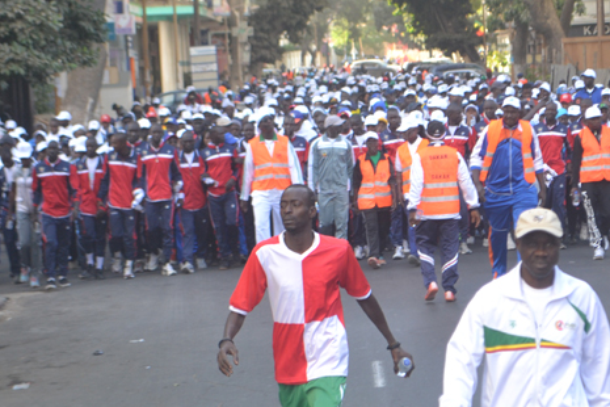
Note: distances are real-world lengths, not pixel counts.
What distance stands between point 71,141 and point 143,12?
2977 centimetres

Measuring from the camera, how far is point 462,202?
12.5 meters

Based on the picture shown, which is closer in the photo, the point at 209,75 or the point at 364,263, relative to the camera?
the point at 364,263

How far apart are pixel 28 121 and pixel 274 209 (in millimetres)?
14630

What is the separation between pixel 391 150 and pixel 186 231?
9.89ft

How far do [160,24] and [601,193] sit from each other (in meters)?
47.5

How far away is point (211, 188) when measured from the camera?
15.0m

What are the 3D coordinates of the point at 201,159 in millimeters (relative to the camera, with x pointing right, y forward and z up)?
(-1407, 15055, 600)

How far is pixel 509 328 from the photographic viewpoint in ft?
13.6

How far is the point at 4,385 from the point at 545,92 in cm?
1239

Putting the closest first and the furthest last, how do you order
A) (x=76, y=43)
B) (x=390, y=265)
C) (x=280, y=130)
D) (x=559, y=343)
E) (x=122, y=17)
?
(x=559, y=343) < (x=76, y=43) < (x=390, y=265) < (x=280, y=130) < (x=122, y=17)

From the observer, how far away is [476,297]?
4283mm

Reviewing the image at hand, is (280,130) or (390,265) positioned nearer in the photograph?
(390,265)

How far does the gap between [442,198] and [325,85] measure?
25.7 m

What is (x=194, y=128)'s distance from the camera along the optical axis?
1707 cm

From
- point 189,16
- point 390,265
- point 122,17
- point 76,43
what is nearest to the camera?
point 76,43

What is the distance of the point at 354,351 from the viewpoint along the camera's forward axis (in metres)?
9.36

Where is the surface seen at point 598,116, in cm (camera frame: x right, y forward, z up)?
(361, 1338, 107)

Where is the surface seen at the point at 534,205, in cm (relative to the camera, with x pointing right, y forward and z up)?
(222, 1061, -2)

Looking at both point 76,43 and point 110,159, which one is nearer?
point 76,43

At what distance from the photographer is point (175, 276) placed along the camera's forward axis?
49.3 ft

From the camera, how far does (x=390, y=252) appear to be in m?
15.5

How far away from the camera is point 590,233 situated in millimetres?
13419
